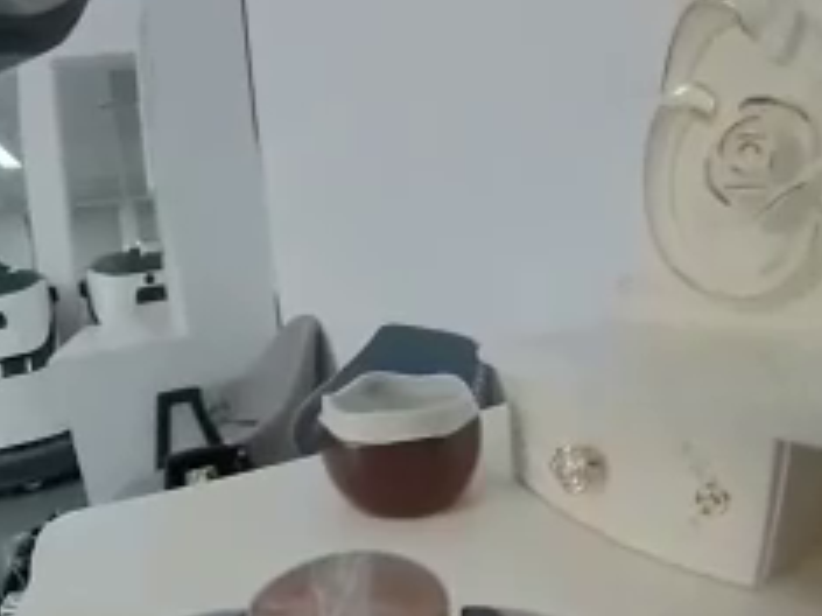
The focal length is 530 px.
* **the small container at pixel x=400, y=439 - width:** 9 cm
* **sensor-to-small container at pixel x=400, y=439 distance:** 28 cm
